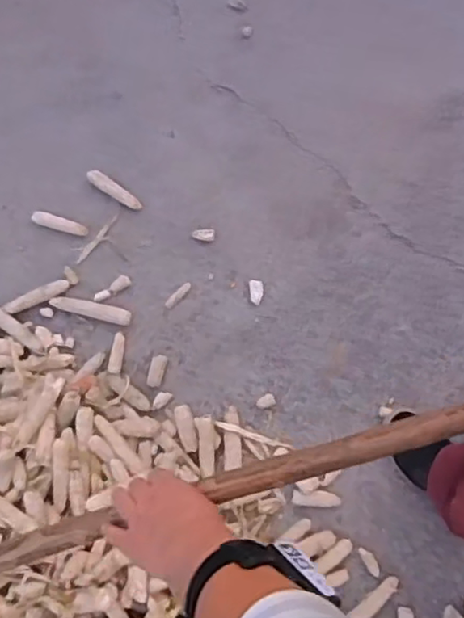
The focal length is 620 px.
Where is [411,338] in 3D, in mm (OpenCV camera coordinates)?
(336, 53, 1157)

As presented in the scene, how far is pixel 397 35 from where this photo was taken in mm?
1200

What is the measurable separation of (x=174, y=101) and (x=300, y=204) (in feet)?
1.110

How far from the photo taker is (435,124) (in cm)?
117.7

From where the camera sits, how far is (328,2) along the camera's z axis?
1219mm

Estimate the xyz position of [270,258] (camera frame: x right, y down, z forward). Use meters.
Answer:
(0.075, -0.099, 1.185)

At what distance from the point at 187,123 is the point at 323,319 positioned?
1.578ft

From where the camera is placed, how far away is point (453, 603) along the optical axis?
3.533 feet

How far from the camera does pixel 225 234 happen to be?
1.195m

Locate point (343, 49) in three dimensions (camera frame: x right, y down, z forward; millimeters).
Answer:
(226, -529, 1207)

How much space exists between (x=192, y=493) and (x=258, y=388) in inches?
24.47

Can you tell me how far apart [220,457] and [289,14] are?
2.929 feet

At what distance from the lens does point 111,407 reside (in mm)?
1140

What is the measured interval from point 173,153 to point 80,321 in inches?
14.89

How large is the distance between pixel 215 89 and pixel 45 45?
36.7cm

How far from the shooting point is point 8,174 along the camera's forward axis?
1.210m

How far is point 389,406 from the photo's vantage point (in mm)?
1136

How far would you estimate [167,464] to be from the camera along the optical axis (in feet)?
3.681
